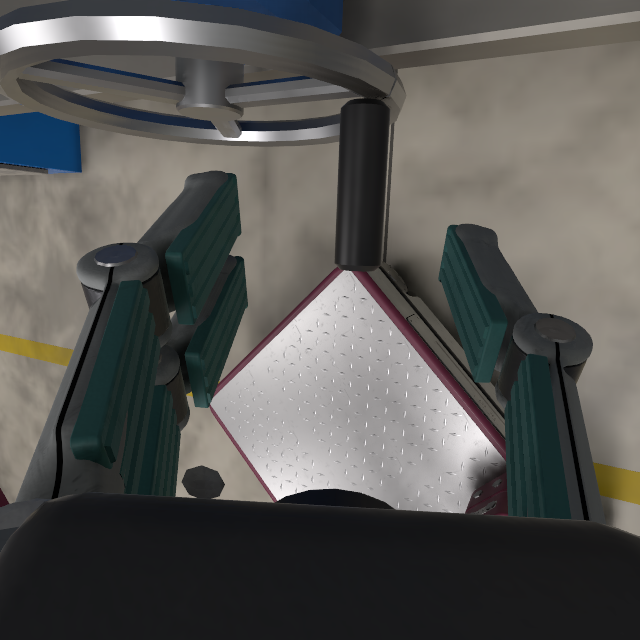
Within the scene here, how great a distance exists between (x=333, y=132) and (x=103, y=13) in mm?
139

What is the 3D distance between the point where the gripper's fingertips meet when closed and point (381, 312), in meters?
0.812

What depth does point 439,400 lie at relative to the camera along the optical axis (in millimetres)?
909

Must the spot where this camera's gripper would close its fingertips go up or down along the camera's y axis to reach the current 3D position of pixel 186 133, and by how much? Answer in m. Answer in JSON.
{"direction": "up", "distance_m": 0.091}

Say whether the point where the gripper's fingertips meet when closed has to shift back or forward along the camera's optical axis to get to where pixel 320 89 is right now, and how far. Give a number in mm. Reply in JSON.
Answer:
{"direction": "forward", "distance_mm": 43}

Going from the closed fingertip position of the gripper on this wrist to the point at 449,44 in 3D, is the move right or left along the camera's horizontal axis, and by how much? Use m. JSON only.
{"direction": "right", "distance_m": 0.058}

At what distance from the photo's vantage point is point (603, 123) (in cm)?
92.5

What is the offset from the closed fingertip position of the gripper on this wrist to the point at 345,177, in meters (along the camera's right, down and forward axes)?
(0.003, -0.039, 0.040)

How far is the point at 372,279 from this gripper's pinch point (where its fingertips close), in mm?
823

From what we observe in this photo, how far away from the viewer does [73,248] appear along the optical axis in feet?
5.492

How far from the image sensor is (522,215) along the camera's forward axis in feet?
3.326

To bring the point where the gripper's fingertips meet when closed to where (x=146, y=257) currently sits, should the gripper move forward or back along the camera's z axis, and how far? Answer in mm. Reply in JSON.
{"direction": "back", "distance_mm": 40}

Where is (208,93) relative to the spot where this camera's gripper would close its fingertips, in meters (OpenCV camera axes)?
(-0.050, -0.078, 0.058)

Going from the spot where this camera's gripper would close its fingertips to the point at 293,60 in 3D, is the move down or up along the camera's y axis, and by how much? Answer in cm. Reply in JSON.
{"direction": "up", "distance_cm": 6.2}

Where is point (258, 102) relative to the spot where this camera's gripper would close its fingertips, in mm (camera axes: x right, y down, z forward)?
(-30, -75, 60)

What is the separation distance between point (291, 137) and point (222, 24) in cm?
14.1

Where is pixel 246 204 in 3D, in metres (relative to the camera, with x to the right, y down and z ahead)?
(-0.202, -0.317, 1.322)

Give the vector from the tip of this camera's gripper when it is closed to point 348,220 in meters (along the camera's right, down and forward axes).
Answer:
(0.005, -0.024, 0.042)

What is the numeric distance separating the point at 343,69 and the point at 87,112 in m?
0.144

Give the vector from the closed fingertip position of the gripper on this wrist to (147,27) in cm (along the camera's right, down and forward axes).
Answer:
(-5.0, -6.4, -0.7)
